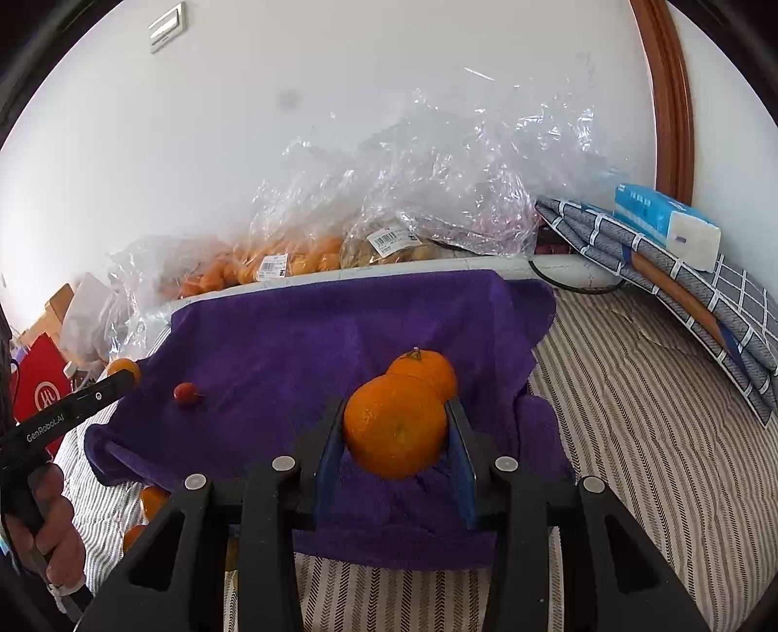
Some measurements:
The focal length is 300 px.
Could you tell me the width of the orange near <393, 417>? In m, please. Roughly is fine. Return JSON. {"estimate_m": 0.04}
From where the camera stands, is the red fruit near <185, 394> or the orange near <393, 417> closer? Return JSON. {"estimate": "orange"}
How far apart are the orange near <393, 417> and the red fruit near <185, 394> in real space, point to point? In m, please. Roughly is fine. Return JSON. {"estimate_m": 0.21}
